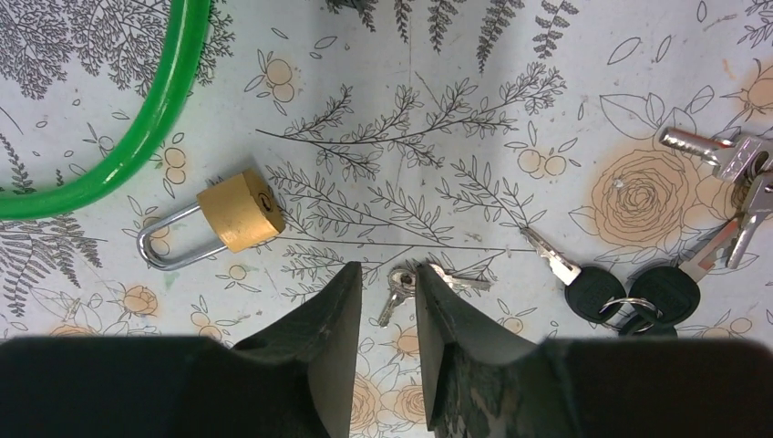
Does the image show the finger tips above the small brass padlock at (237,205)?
No.
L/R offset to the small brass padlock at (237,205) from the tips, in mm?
Left by 62 mm.
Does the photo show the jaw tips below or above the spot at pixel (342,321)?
Above.
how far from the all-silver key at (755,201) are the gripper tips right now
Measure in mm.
140 mm.
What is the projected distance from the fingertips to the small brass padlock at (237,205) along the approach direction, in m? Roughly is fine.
0.03 m.
